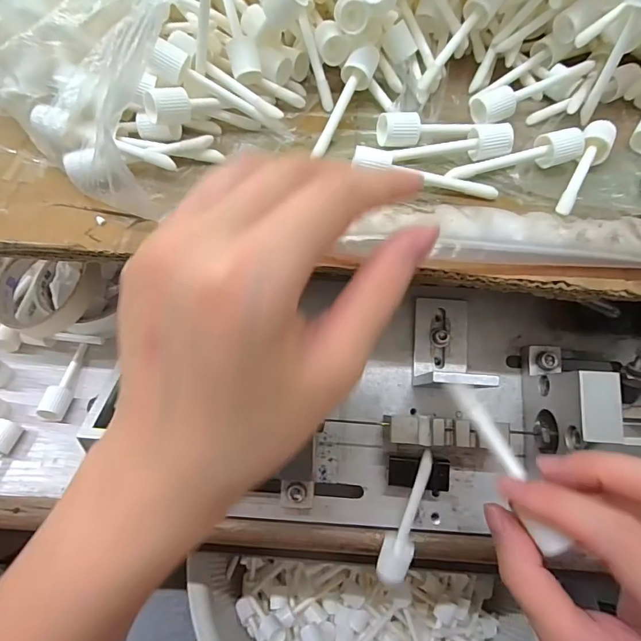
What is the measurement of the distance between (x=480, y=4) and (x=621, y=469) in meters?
0.276

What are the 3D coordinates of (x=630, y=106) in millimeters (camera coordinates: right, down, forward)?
(200, -138, 277)

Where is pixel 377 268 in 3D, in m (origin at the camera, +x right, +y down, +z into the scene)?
(0.018, -0.016, 0.136)

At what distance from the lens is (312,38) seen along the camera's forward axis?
27.1 centimetres

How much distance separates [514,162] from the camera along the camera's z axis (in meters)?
0.248

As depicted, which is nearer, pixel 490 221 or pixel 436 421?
pixel 490 221

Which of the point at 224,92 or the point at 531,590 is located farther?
the point at 224,92

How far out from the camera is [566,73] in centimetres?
27.3

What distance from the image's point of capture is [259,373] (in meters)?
0.112

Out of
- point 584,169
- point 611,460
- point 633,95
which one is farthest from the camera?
point 633,95

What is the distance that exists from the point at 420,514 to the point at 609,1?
12.81 inches

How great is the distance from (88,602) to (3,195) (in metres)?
0.235

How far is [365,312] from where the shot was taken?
0.132 metres

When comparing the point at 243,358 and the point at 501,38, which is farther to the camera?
the point at 501,38

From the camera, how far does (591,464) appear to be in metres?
0.173

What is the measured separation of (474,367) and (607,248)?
11.0cm

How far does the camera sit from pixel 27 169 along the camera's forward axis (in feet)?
0.863

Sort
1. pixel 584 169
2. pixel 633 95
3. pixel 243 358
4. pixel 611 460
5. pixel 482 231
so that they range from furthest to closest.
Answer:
pixel 633 95
pixel 584 169
pixel 482 231
pixel 611 460
pixel 243 358

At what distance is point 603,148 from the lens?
24.9 centimetres

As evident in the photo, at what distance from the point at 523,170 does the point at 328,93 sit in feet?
0.428

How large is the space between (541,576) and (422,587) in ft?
1.073

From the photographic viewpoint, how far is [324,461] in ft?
0.922

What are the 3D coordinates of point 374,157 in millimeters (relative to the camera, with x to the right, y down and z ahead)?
(28, -87, 227)
